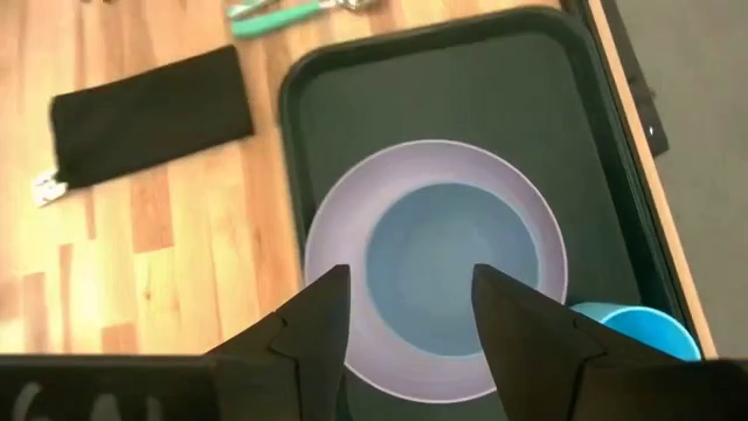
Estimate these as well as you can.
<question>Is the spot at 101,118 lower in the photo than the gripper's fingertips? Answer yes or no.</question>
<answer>No.</answer>
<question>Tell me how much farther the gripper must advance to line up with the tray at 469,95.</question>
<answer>14.0 inches more.</answer>
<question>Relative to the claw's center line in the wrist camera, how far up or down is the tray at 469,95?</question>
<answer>1.2 inches up.</answer>
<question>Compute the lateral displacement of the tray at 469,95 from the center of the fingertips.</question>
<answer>Around 3.7 inches right.</answer>
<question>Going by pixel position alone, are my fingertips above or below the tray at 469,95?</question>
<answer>In the photo, the fingertips are below the tray at 469,95.</answer>
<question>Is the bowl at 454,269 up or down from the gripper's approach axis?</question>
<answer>Move the gripper down.</answer>
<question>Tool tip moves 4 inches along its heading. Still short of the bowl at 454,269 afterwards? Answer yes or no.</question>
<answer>Yes</answer>
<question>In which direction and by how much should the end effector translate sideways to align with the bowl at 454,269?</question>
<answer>Looks like 2.6 inches right.</answer>
